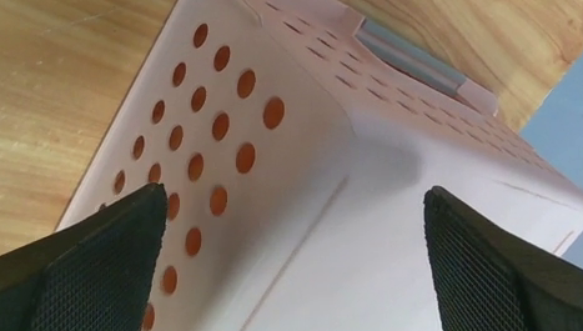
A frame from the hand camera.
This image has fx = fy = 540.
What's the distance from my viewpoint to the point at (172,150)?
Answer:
168 mm
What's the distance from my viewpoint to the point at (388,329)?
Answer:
204 mm
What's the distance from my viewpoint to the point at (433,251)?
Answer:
137 mm
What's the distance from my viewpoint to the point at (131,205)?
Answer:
126 mm
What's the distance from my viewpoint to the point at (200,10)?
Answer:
170 mm
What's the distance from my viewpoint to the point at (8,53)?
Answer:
159 mm
